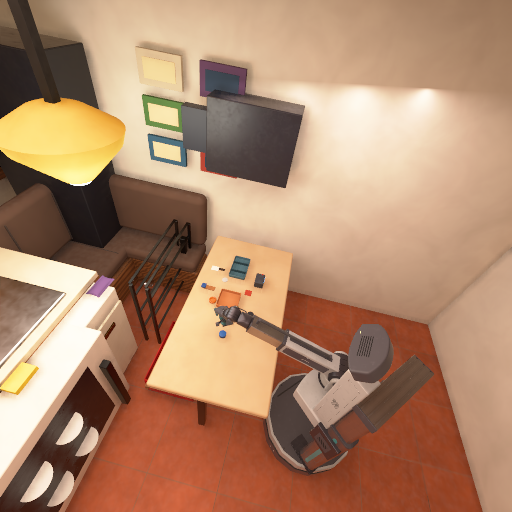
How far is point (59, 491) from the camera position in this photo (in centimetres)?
147.3

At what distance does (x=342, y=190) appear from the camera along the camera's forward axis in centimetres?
213.3

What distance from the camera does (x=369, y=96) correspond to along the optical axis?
168.3 centimetres

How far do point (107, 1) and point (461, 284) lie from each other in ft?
11.211

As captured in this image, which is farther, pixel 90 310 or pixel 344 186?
pixel 344 186

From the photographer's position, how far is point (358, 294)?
9.458 ft

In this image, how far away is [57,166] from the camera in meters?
1.021

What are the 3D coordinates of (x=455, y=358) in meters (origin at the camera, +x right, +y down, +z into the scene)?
(1.806, 0.928, 2.474)

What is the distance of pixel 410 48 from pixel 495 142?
811 millimetres

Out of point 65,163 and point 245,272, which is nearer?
point 65,163

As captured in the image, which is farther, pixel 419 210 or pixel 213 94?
pixel 419 210

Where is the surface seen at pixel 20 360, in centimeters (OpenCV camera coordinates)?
(-116.2, 51.6, 134.8)

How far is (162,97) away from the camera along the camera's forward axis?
1932 mm

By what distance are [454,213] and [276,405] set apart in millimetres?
1955

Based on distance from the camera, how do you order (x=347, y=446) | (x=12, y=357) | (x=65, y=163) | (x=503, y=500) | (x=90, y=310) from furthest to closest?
(x=503, y=500) → (x=90, y=310) → (x=12, y=357) → (x=347, y=446) → (x=65, y=163)

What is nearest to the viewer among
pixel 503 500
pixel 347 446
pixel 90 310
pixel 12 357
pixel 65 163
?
pixel 65 163

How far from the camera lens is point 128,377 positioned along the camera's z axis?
2.202 meters

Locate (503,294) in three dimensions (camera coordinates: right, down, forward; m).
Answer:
(1.939, 0.302, 2.141)

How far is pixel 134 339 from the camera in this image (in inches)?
86.60

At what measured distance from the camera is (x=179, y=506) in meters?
1.711

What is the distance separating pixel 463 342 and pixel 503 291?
572mm

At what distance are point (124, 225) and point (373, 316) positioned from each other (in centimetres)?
274.7

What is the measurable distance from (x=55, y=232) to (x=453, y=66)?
9.820 ft
